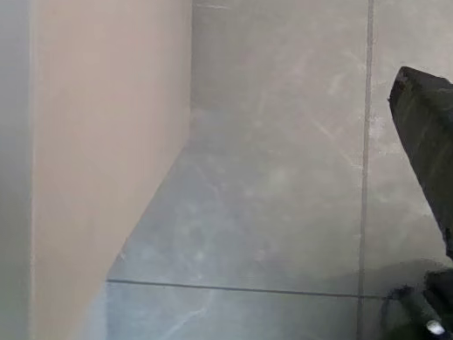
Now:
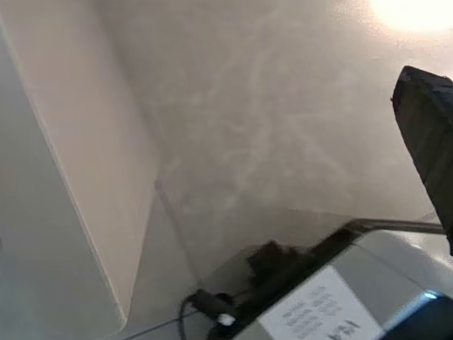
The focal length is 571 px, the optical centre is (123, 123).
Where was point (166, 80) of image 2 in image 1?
[426, 65]
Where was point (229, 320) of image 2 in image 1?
[439, 329]
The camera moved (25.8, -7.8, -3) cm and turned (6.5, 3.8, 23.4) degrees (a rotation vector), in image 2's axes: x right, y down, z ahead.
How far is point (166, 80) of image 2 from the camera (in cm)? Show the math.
Same point in image 1: (426, 65)
Lens distortion: small
Without the rotation = (426, 65) rotated by (-6.5, -3.8, -23.4) degrees = (343, 26)
Shift in x = 343 − 166 = 177 px
Pixels from centre = 343 − 123 = 220 px
Depth = (focal length × move right − pixels from centre × move ahead) ÷ shift = (571 × 25.8 − 220 × (-3)) ÷ 177 = (14731.8 − (-660)) ÷ 177 = 15391.8 ÷ 177 = 87.0 cm
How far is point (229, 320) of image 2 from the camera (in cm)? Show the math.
Same point in image 1: (439, 329)
Lens distortion: small
Without the rotation = (439, 329) rotated by (-6.5, -3.8, -23.4) degrees = (469, 257)
Shift in x = 469 − 229 = 240 px
Pixels from centre = 469 − 123 = 346 px
Depth = (focal length × move right − pixels from centre × move ahead) ÷ shift = (571 × 25.8 − 346 × (-3)) ÷ 240 = (14731.8 − (-1038)) ÷ 240 = 15769.8 ÷ 240 = 65.7 cm
